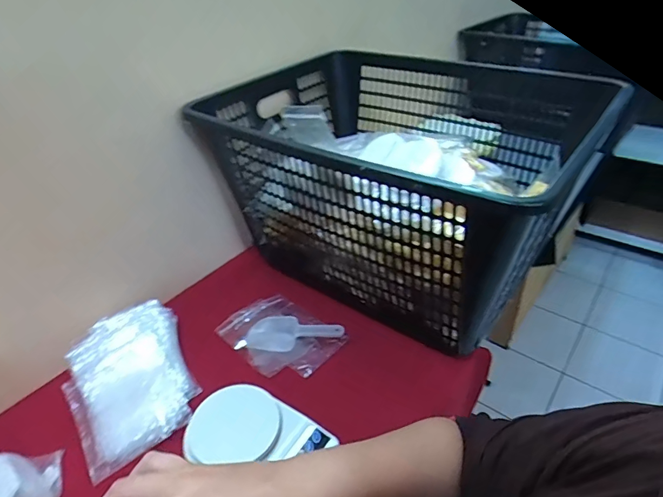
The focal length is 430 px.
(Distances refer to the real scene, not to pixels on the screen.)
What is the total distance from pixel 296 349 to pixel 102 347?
0.930ft

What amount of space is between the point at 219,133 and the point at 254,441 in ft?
1.407

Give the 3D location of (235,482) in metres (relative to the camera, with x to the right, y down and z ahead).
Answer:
(-0.060, 0.147, 0.272)

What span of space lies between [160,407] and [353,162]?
1.340 feet

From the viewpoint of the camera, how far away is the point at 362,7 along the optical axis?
86.5 centimetres

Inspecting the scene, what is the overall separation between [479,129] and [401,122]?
0.195 metres

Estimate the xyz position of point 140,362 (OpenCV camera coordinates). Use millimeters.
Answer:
(-274, 162, 617)

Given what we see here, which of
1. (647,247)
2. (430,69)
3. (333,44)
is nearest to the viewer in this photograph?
(430,69)

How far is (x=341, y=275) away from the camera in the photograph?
68.4 centimetres

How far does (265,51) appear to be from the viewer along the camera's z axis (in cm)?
143.5

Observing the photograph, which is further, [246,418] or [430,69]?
[430,69]

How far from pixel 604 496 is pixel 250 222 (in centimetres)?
64.9

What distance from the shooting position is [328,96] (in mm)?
950

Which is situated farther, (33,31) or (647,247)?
(647,247)

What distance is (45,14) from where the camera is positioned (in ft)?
1.971

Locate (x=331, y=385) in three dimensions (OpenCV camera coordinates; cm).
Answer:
(0.0, 20.4, 64.6)

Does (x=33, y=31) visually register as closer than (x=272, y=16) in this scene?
Yes

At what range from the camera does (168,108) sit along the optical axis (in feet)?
2.716

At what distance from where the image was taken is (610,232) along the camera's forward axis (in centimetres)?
220.3

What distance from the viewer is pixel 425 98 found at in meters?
0.915

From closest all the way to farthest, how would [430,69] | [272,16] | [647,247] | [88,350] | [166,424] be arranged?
1. [166,424]
2. [88,350]
3. [430,69]
4. [272,16]
5. [647,247]

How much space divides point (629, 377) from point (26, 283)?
1996 millimetres

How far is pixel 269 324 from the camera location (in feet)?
2.350
